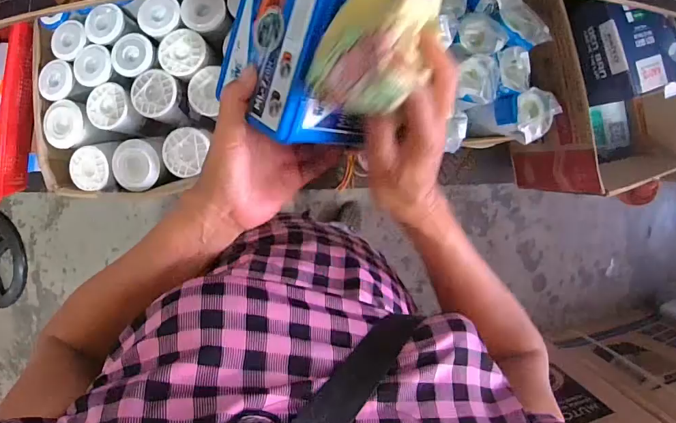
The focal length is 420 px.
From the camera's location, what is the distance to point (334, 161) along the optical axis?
1.218ft

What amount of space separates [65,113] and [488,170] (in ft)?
4.222

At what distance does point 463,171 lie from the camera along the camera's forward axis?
1.384m

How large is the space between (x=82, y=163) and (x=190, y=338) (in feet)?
1.567

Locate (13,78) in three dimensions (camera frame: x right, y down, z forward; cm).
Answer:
(-49.9, -20.2, 48.5)

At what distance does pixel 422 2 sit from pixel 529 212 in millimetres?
1446

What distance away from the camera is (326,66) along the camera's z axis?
0.763 feet

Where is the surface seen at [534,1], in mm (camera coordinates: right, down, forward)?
(350, -328, 585)

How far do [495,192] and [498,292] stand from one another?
3.761ft

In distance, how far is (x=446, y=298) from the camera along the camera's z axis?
39.1cm

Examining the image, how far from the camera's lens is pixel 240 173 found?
0.308 m

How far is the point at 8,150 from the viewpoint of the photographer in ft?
1.661

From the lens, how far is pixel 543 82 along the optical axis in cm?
64.8

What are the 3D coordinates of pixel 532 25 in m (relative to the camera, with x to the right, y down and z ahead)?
(0.307, -0.259, 0.538)

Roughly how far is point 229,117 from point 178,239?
0.106 metres

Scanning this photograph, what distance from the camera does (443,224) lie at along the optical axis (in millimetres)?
350

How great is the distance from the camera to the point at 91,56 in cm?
52.4

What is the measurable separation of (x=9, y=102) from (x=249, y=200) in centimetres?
48.6
